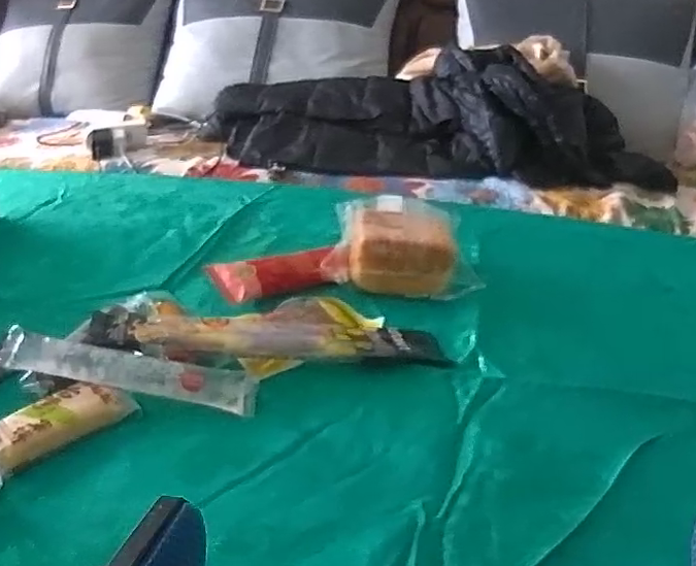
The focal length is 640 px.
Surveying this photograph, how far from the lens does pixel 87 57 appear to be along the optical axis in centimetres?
146.8

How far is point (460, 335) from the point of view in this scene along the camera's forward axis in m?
0.426

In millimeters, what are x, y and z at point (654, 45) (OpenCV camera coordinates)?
(673, -555, 1256)

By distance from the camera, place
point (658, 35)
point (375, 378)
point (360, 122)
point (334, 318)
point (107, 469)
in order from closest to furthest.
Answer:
1. point (107, 469)
2. point (375, 378)
3. point (334, 318)
4. point (360, 122)
5. point (658, 35)

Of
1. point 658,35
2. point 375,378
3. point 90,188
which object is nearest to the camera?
point 375,378

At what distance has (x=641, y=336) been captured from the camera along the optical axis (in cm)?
43.1

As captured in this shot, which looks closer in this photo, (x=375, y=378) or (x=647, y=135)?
(x=375, y=378)

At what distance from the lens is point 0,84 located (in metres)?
1.516

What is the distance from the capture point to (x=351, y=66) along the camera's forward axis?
1373 millimetres

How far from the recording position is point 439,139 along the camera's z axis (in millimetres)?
1130

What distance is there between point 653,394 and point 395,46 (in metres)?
1.261

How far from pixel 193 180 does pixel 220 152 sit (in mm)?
433

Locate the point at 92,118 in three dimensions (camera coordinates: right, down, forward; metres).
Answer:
(-0.604, -0.387, 1.375)

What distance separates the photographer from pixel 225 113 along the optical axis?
3.935ft

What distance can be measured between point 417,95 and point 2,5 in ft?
4.798

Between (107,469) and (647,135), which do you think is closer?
(107,469)

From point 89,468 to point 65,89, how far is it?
57.18 inches

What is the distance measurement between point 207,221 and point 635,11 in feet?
3.816

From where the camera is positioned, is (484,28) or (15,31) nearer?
(484,28)

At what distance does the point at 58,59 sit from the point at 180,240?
122.2 centimetres

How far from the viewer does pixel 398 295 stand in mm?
473

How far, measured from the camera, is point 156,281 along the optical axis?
0.488m

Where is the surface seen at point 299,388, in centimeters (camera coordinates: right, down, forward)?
(-2.8, 6.0, 36.4)
